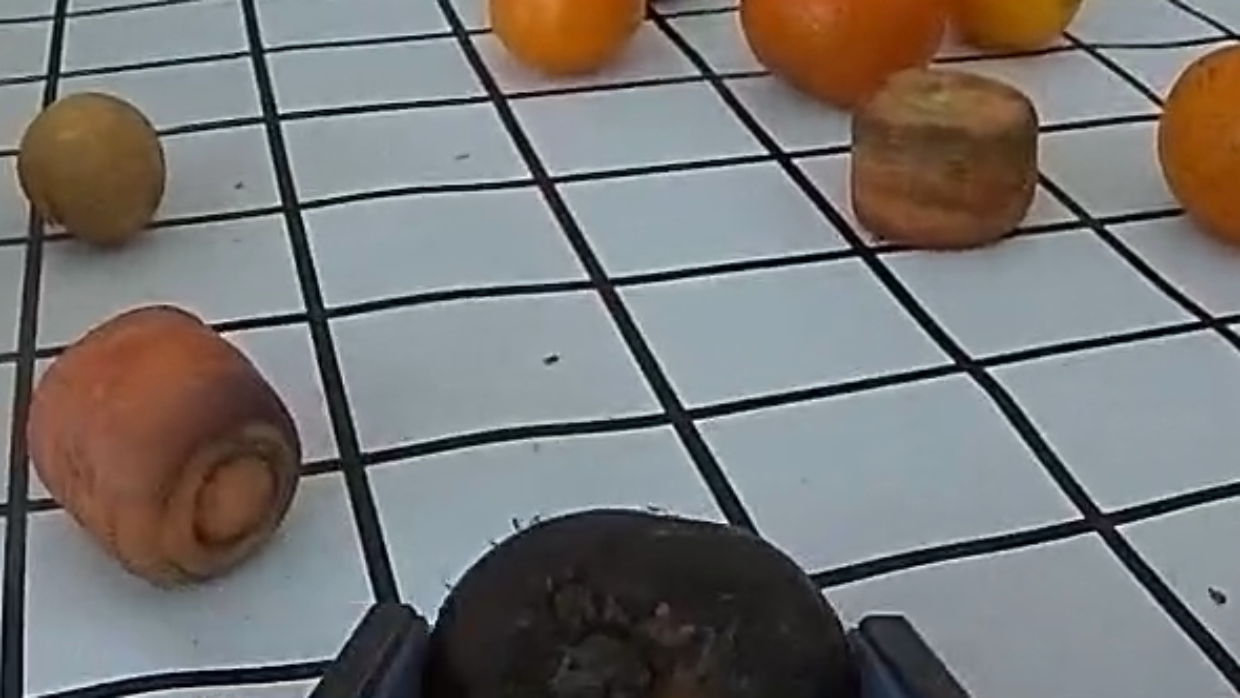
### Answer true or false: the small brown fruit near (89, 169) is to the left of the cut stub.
True

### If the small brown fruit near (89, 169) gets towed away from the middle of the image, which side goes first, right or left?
Left

